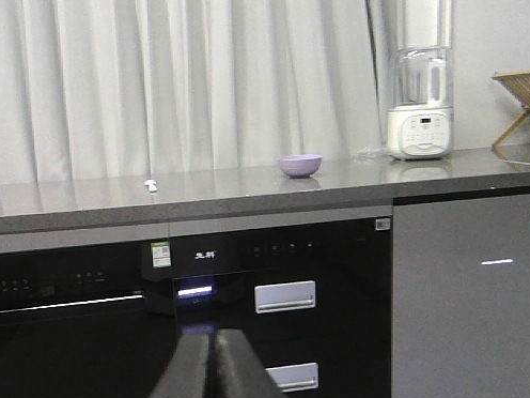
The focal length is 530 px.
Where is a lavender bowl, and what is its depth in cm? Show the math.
Position in the image: (300, 165)
Endpoints: (280, 166), (320, 166)
Span in the image = 320 - 280 = 40 px
Actual span: about 11.3 cm
Depth = focal length * actual span / span in the image = 530 * 11.3 / 40 = 149.7 cm
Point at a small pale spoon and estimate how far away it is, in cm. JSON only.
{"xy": [153, 185], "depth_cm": 152.9}
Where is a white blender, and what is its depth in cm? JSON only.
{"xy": [420, 90], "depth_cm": 178.7}
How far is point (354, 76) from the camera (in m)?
1.95
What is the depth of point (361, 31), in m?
1.90
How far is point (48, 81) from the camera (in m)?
1.79
